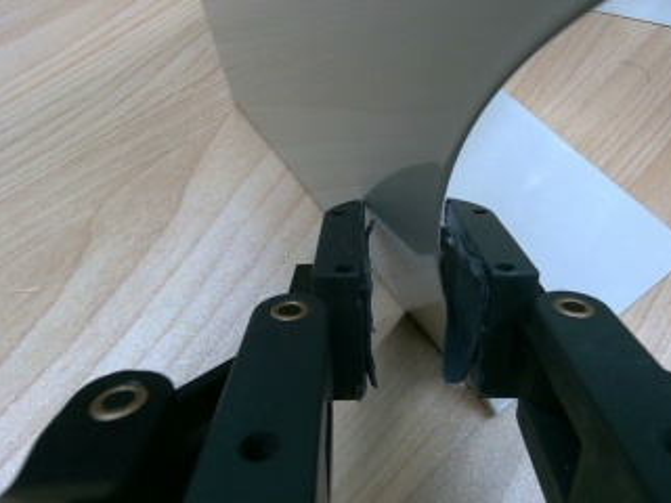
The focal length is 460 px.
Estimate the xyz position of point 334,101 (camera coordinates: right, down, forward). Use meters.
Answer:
(0.000, -0.032, 0.097)

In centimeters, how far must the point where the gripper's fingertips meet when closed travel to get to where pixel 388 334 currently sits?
1.9

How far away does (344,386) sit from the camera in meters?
0.08

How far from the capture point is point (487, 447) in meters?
0.10

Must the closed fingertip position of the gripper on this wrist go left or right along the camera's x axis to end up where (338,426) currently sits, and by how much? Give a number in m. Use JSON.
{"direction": "left", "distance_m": 0.019}

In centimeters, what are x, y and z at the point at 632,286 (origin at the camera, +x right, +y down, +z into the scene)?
(8.5, 1.0, 12.3)

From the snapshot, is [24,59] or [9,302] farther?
[24,59]

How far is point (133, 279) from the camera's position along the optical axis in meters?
0.13

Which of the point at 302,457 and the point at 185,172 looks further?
the point at 185,172

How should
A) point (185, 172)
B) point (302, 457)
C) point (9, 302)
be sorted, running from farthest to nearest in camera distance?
point (185, 172), point (9, 302), point (302, 457)

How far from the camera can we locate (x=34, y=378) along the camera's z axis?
120 mm

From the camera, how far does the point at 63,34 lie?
19.3 cm

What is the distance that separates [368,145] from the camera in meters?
0.09

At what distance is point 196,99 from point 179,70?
0.02 metres

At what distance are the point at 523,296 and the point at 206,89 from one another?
14.3 cm

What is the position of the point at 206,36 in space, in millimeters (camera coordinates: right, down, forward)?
(-52, -88, 190)

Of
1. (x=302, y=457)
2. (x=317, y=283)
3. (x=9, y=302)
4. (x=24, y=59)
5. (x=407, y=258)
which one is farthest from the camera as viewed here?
(x=24, y=59)

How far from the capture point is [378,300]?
0.12 m

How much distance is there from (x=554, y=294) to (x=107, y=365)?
10.8 cm

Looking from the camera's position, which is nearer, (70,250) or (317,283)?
(317,283)

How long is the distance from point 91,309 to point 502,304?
109 millimetres

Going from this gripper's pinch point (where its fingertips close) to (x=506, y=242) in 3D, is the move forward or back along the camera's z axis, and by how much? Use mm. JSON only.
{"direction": "back", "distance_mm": 26}

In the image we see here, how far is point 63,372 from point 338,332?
8.2 centimetres

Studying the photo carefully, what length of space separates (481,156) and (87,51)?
0.16 metres

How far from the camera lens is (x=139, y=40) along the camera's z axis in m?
0.19

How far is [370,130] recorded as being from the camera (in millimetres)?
91

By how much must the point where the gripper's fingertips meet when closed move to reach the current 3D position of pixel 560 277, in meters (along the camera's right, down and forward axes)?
(0.045, 0.001, 0.015)
